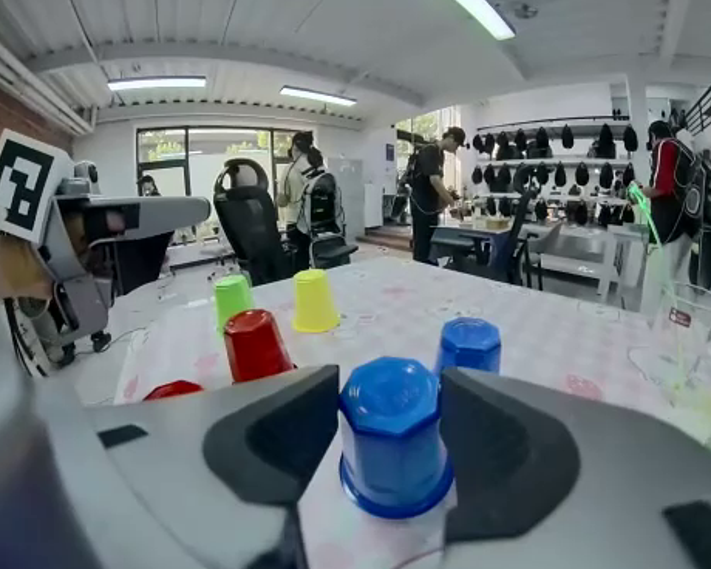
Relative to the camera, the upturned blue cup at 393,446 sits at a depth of 9 cm.
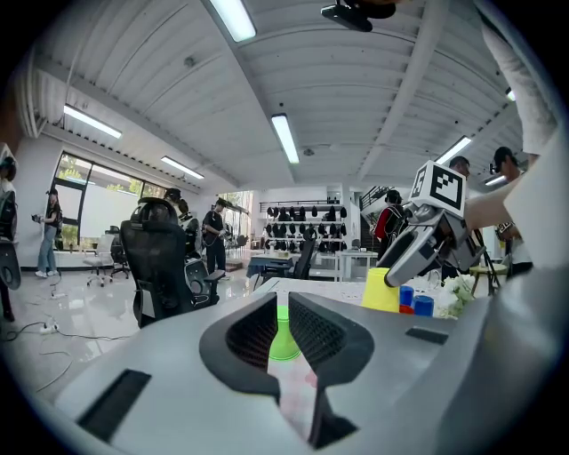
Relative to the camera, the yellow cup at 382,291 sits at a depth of 16 cm.
